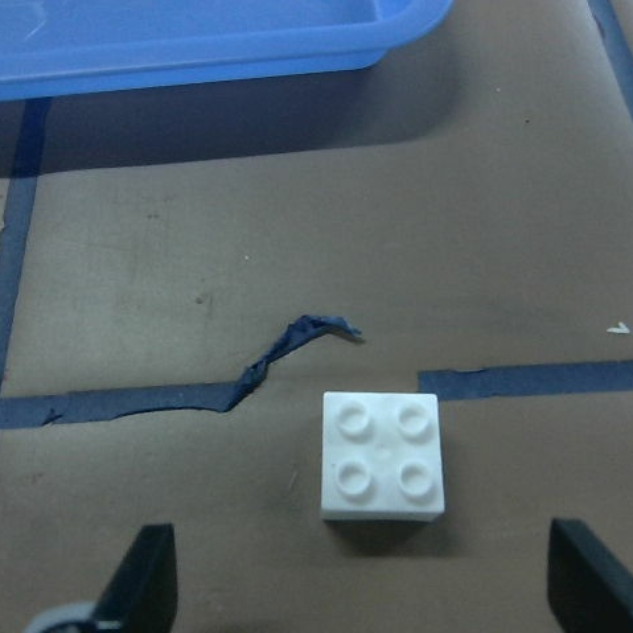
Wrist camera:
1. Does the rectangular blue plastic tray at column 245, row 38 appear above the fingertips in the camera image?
yes
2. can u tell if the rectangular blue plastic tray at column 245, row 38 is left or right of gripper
left
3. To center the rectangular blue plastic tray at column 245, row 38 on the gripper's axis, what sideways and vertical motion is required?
left by 1.4 in; up by 5.8 in
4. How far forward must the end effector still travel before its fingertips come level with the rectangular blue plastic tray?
2.7 in
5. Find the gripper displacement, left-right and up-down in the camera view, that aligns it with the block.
right by 0.3 in; up by 0.8 in
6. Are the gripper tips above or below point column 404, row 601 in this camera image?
above
